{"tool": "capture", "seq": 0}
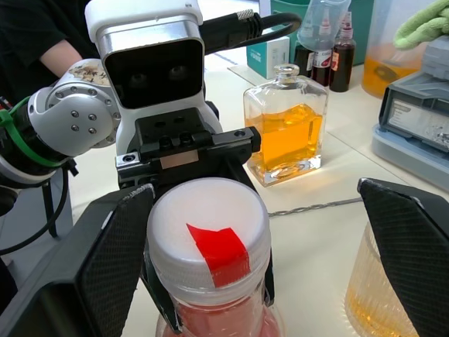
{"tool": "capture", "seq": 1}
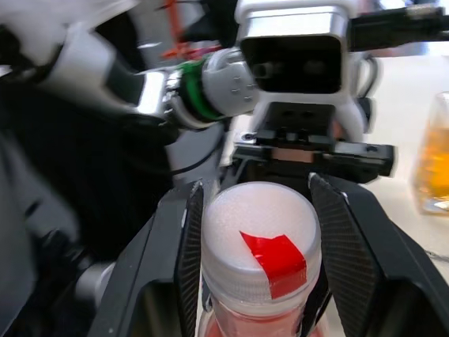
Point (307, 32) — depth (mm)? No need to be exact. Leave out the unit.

107

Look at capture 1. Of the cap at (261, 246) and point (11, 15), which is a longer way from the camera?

point (11, 15)

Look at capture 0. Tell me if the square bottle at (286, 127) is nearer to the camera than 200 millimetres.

No.

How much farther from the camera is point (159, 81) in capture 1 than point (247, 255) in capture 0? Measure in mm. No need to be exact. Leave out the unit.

218

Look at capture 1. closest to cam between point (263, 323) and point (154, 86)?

point (263, 323)

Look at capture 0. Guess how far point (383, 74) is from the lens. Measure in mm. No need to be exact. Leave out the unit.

518

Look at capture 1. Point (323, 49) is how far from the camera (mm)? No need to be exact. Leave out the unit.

109

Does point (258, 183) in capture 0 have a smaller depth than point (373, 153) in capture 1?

No.

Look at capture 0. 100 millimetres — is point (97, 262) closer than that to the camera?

Yes.

